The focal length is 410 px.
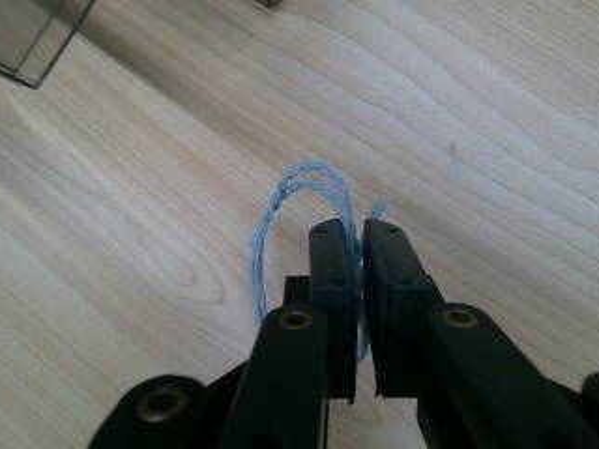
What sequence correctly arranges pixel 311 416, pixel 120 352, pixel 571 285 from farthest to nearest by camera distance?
pixel 120 352
pixel 571 285
pixel 311 416

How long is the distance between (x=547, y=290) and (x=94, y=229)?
0.600 ft

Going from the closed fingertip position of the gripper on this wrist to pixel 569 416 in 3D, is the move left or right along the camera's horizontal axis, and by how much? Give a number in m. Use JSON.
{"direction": "right", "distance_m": 0.018}

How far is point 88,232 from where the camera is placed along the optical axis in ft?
0.57

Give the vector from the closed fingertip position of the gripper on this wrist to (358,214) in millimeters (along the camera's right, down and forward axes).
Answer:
(9, -11, 49)

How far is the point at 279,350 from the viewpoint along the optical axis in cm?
6.2

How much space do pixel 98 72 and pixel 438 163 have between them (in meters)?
0.15

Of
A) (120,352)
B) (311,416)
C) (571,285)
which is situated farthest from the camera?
(120,352)

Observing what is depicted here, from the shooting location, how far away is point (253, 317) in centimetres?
16.3

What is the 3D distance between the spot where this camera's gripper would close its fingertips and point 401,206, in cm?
5.5

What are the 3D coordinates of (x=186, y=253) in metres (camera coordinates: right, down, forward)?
(-0.046, 0.012, 0.168)

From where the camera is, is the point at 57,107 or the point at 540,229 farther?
the point at 57,107

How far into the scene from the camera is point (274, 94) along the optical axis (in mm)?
169

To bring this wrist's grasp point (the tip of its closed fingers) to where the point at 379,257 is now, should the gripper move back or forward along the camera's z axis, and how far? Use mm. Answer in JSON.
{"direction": "back", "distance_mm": 29}

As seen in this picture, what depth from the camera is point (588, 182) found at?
0.492 feet

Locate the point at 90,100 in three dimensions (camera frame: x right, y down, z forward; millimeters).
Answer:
(-90, -54, 180)

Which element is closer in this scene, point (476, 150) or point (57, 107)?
point (476, 150)

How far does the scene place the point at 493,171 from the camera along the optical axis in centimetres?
15.5

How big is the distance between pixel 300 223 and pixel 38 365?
0.12 metres

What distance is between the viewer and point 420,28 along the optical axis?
0.536 ft

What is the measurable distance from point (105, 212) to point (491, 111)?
0.16 metres

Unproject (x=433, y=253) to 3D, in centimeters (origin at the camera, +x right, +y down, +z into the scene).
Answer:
(5.2, 1.1, 15.6)

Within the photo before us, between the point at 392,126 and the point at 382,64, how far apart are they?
0.03 meters

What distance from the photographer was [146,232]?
0.561ft

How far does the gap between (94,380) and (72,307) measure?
0.103ft

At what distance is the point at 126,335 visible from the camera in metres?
0.17
